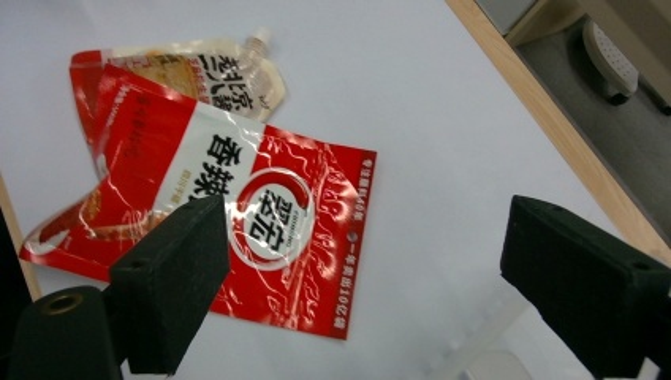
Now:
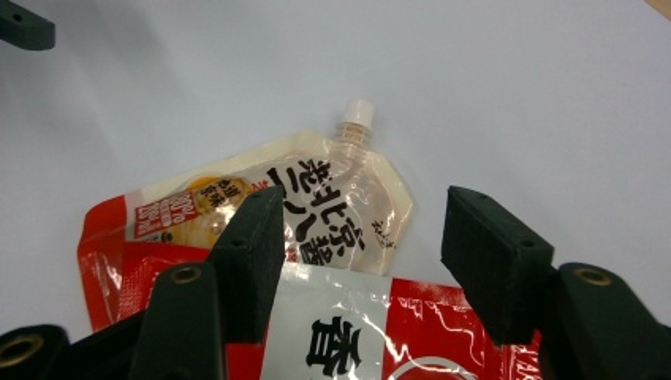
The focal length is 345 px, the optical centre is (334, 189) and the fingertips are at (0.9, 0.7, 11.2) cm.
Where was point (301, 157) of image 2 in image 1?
[221, 53]
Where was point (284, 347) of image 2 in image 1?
[194, 141]
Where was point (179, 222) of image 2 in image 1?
[138, 67]
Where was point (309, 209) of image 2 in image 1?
[221, 81]
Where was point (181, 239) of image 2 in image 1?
[139, 74]
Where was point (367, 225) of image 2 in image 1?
[256, 97]
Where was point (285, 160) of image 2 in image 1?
[210, 53]
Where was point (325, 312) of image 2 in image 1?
[222, 133]
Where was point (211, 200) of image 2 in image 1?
[160, 61]
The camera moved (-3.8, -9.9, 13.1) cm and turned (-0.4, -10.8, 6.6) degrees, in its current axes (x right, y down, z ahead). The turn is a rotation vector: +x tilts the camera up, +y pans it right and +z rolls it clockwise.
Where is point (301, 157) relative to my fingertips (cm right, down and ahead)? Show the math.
Same point in image 1: (221, 53)
Lens distortion: small
Corrected for the turn = (221, 53) rotated by (0.4, 10.8, -6.6) degrees = (275, 66)
Disparity in y = 66 − 157 = -91 px
Pixels from centre = 66 − 189 = -123 px
Depth = (focal length × move down − pixels from centre × move ahead) / disparity = (345 × (-9.9) − (-123) × 13.1) / (-91) = (-3415.5 − (-1611.3)) / (-91) = -1804.2 / (-91) = 19.8 cm
Right of the camera = (x − centre x) × depth / focal length = (301 − 334) × 19.8 / 345 = -1.9 cm
Down from the camera = (y − centre y) × depth / focal length = (157 − 189) × 19.8 / 345 = -1.8 cm
Offset = (right, down, depth) − fingertips = (-1.9, -1.8, 19.8) − (0.9, 0.7, 11.2) = (-2.8, -2.5, 8.6) cm
Between the fingers? no
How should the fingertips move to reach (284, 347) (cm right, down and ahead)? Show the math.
Same point in image 1: (194, 141)
Lens distortion: small
Corrected for the turn = (194, 141) rotated by (0.4, 10.8, -6.6) degrees = (261, 153)
Disparity in y = 153 − 347 = -194 px
Pixels from centre = 153 − 189 = -36 px
Depth = (focal length × move down − pixels from centre × move ahead) / disparity = (345 × (-9.9) − (-36) × 13.1) / (-194) = (-3415.5 − (-471.6)) / (-194) = -2943.9 / (-194) = 15.2 cm
Right of the camera = (x − centre x) × depth / focal length = (284 − 334) × 15.2 / 345 = -2.2 cm
Down from the camera = (y − centre y) × depth / focal length = (347 − 189) × 15.2 / 345 = 7.0 cm
Offset = (right, down, depth) − fingertips = (-2.2, 7.0, 15.2) − (0.9, 0.7, 11.2) = (-3.1, 6.3, 4.0) cm
Between the fingers? no
